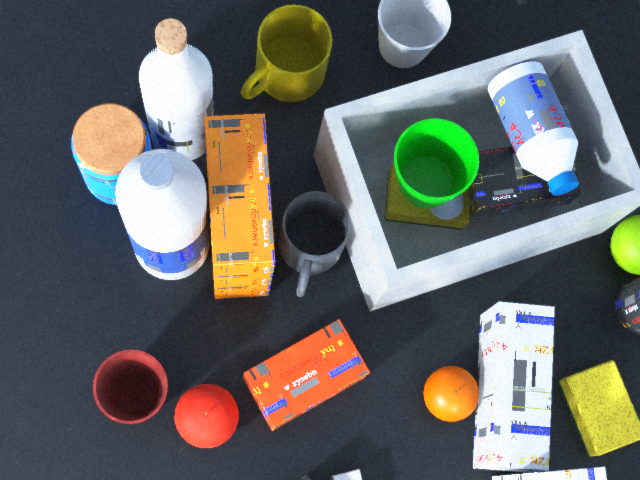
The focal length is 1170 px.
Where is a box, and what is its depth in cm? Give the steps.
Location: (514, 388)
Edge pixels: (510, 470), (519, 303)
Apparent span = sqrt((519 - 510)^2 + (470 - 303)^2) = 167 px
Physical span: about 18.1 cm
Depth = focal length * physical span / apparent span = 1170 * 18.1 / 167 = 126.8 cm
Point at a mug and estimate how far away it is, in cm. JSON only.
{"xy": [313, 234], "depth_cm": 137.9}
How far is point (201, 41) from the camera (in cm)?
142.5
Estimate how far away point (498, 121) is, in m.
1.429
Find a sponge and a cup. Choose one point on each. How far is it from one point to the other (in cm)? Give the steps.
Sponge: at (601, 408), depth: about 132.7 cm
Cup: at (411, 29), depth: about 144.5 cm
Difference in the image plane: about 49.7 cm
Depth difference = 144.5 - 132.7 = 11.8 cm
Straight-line distance = sqrt(difference in the image plane^2 + depth difference^2) = sqrt(49.7^2 + 11.8^2) = 51.1 cm
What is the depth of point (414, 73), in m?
1.437
